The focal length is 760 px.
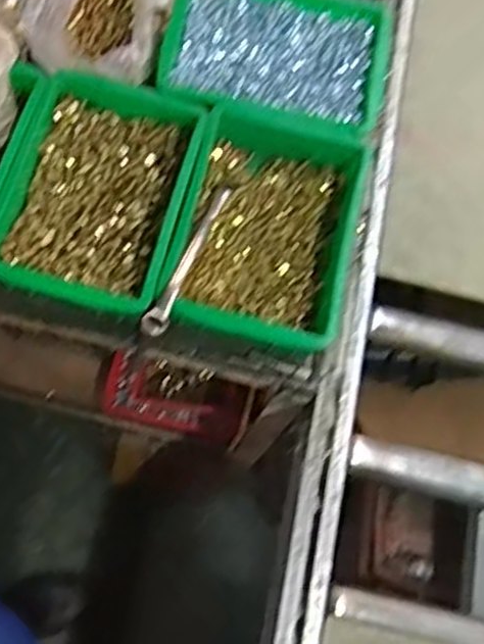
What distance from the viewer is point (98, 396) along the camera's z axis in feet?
3.76

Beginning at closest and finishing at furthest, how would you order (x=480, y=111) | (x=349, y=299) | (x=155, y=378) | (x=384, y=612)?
(x=384, y=612), (x=349, y=299), (x=480, y=111), (x=155, y=378)

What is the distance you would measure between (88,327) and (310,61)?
402 mm

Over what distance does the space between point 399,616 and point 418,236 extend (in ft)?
1.29

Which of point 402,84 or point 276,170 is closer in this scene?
point 276,170

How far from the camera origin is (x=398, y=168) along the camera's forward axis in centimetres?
90.2

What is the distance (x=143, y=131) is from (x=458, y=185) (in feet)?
1.23

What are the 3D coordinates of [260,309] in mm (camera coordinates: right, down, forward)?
(19, -14, 788)

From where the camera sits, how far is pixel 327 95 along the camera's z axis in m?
0.86

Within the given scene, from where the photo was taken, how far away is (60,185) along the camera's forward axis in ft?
2.63

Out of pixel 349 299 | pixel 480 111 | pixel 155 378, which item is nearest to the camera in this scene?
pixel 349 299

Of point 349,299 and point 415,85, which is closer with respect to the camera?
point 349,299

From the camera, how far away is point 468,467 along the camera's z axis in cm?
82.6

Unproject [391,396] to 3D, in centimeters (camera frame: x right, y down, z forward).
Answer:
(20.3, 9.9, 106.5)

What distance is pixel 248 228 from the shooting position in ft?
2.72

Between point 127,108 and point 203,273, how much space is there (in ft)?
0.69

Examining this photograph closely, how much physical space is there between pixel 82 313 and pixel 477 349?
0.44 metres

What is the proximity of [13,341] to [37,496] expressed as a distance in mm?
408

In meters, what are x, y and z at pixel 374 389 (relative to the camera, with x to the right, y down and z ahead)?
(0.182, 0.091, 1.078)

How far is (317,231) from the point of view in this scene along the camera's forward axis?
2.728 feet

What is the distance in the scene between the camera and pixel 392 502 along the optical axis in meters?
1.19

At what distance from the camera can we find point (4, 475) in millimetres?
1442

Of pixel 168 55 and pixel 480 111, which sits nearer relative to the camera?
pixel 168 55
